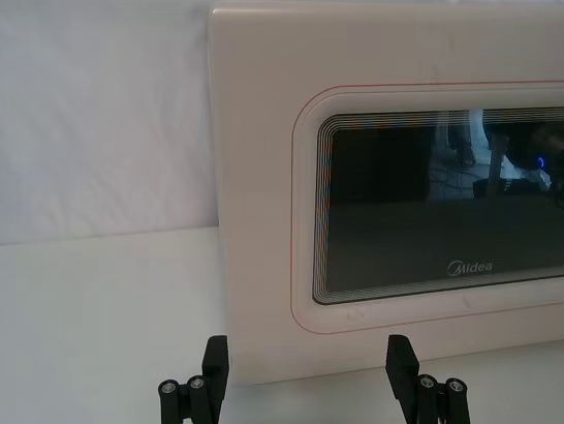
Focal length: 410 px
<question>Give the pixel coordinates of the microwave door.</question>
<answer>(259,219)</answer>
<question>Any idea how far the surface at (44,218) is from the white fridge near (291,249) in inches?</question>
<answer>White fridge not visible</answer>
